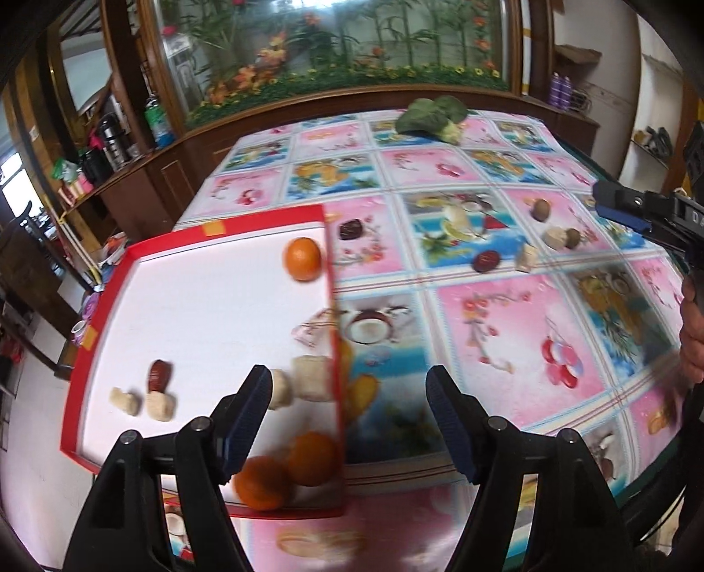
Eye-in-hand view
| greater camera distance (the spot at pixel 289,298, the spot at pixel 349,172) | spot at pixel 349,172 |
| estimated depth of the spot at pixel 213,181 (cm) | 39.8 |
| est. distance the spot at pixel 544,369 to the spot at pixel 213,181 (cm) | 51.6 |
| distance to the spot at pixel 239,307 minus distance to the spot at pixel 544,369 (cm) | 6.1 |
